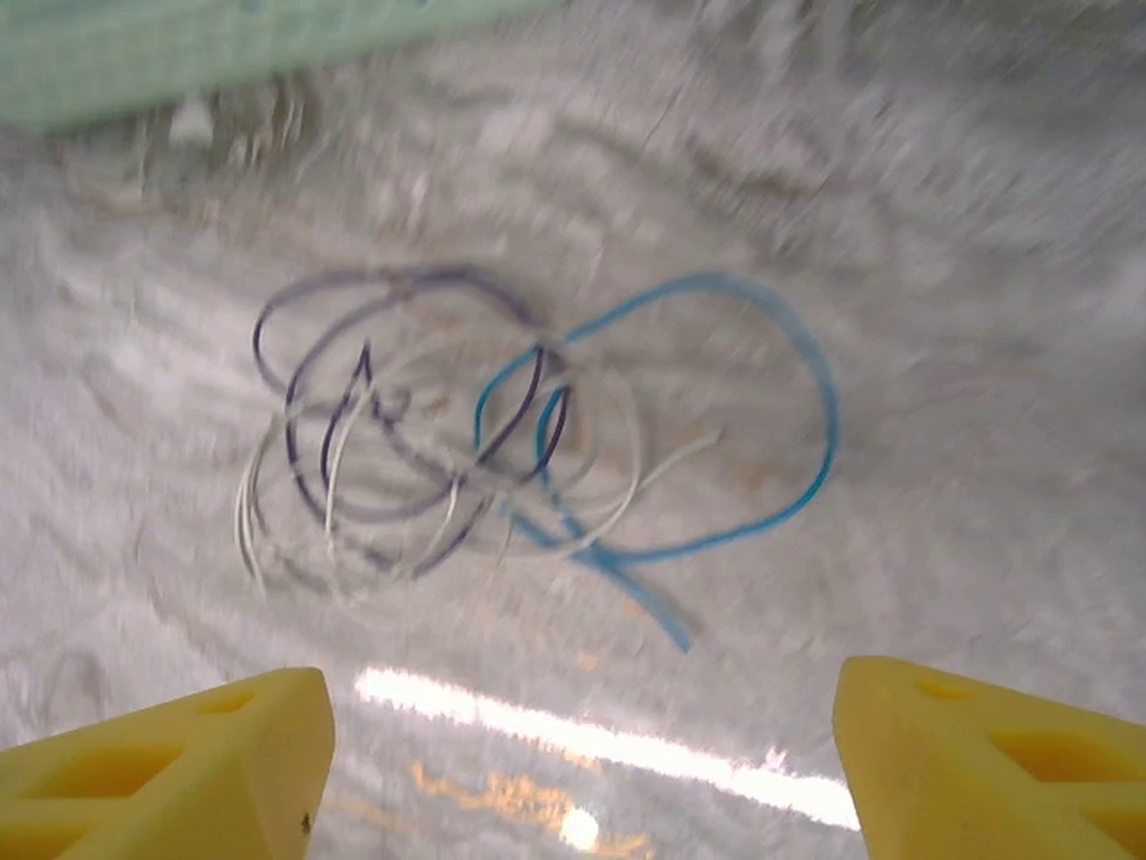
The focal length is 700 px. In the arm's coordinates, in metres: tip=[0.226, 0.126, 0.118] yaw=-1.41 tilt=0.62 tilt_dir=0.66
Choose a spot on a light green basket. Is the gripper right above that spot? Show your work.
Light green basket: at (81, 61)
Spot straight below the gripper: (705, 593)
Gap right in the image ≈ -0.189 m
Gap up in the image ≈ 0.170 m
Image right, in the arm's axes = (cos(yaw), sin(yaw)) = (cos(-1.41), sin(-1.41)) = (0.160, -0.987)
Image up, in the arm's axes = (-sin(yaw), cos(yaw)) = (0.987, 0.160)
Move = gap right × image right + gap up × image up = -0.189 × (0.160, -0.987) + 0.170 × (0.987, 0.160) = (0.138, 0.214) m
Goal = tip + move = (0.226, 0.126) + (0.138, 0.214) = (0.364, 0.340) m
Distance to move = √(0.138² + 0.214²) = 0.255 m
Lined up (within 0.02 m)? 0.255 ≥ 0.02, so no
